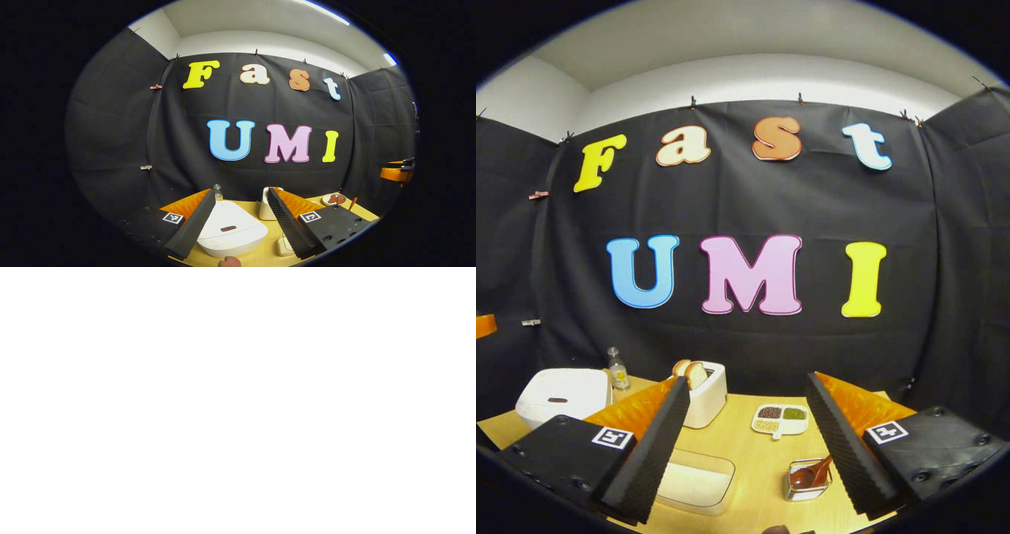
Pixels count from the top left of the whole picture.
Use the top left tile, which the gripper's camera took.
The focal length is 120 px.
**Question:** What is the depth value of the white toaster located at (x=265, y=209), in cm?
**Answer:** 47.9 cm

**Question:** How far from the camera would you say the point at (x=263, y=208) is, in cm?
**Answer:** 48.6 cm

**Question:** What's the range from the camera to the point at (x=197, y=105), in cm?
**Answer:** 81.6 cm

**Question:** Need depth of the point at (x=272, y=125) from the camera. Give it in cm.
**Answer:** 80.4 cm

